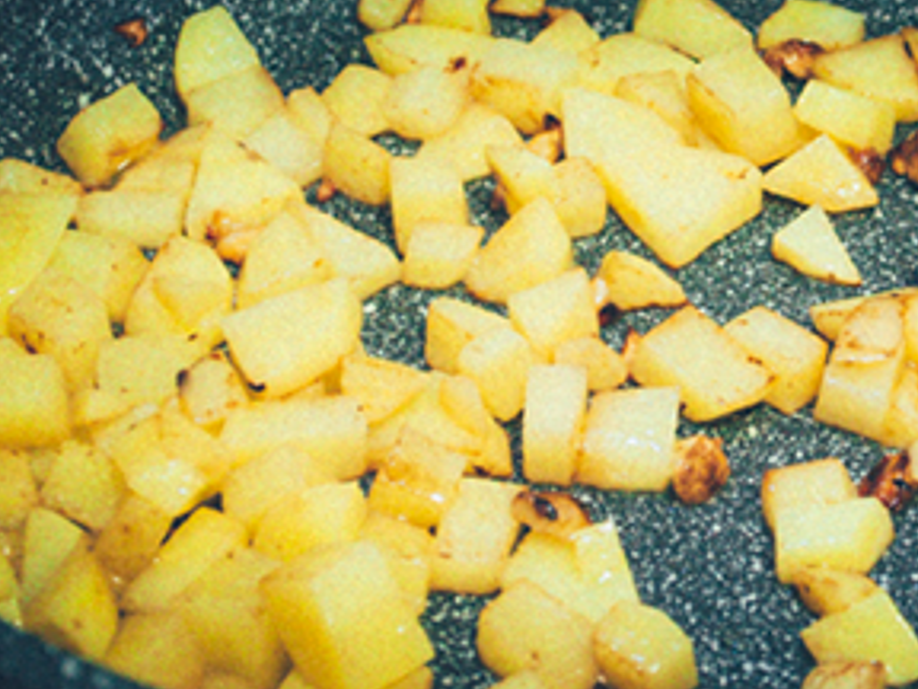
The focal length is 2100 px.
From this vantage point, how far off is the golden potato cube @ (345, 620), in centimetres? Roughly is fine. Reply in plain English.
Measured from the camera, the golden potato cube @ (345, 620) is 30 cm away.
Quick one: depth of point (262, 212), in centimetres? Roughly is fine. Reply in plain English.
The distance from the camera to point (262, 212) is 36 cm.
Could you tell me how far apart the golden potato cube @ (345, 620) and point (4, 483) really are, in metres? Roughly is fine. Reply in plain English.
The golden potato cube @ (345, 620) and point (4, 483) are 0.06 m apart.
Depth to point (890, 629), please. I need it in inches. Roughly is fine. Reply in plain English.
Point (890, 629) lies at roughly 12 in from the camera.
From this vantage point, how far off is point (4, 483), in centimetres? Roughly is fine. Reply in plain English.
Measured from the camera, point (4, 483) is 32 cm away.
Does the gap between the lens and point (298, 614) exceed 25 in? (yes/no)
No.
